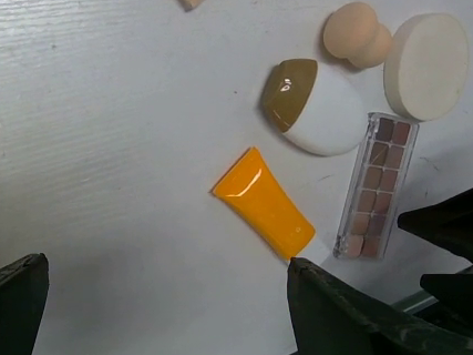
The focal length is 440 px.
Input: If the palette started tipping sideways toward the tube, which side of the palette, left or right as the camera sees it, would need a brace?
A) left
B) right
Output: A
Input: Bucketing x into two bins where bin 0 is the right half, which does the palette fall in, column 1 or column 0?
A) column 0
B) column 1
Output: A
Input: As the camera sees it, are both 'the gripper isn't right of the tube' and 'the tube isn't left of the gripper' true?
A) yes
B) no
Output: A
